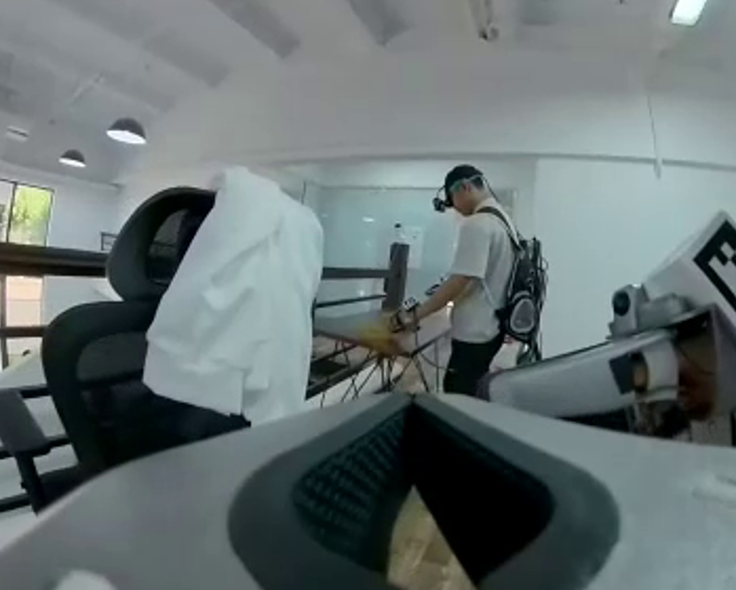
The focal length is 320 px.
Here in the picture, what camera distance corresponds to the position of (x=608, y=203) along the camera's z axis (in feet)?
7.058

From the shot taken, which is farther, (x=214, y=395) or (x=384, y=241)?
(x=384, y=241)

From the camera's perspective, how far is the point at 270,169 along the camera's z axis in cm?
426.7

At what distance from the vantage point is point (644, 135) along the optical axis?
6.091 ft

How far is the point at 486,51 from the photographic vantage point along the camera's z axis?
237.9 centimetres

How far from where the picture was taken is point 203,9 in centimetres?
250.7

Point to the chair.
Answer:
[108,348]

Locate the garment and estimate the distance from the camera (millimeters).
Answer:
(235, 293), 343 millimeters

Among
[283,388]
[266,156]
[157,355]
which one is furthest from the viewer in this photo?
[266,156]

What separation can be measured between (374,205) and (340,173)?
83.7 cm

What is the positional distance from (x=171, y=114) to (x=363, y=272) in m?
5.144

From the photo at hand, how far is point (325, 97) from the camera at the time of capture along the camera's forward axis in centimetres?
326.9

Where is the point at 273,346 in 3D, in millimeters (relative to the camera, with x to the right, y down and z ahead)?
(-114, 64, 387)

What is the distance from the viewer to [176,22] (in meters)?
2.699

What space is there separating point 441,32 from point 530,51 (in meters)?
0.971

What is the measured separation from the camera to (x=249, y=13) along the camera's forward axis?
8.592 ft

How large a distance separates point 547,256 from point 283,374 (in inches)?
106.08

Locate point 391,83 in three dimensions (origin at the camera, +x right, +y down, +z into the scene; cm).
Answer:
(20.5, -222.5, 288.4)

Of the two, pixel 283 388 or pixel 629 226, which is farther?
pixel 629 226
